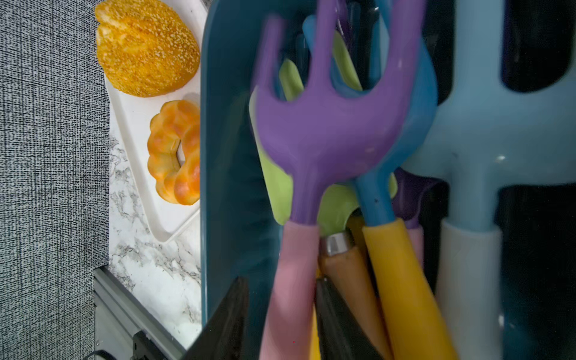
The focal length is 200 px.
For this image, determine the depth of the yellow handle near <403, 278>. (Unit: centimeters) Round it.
8 cm
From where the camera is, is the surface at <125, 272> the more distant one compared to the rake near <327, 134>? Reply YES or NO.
YES
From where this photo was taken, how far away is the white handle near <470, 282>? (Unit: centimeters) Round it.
8 cm
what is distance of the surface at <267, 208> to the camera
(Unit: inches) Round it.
5 in
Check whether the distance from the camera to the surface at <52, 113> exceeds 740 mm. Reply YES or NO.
NO
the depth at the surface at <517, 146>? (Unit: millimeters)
67 mm
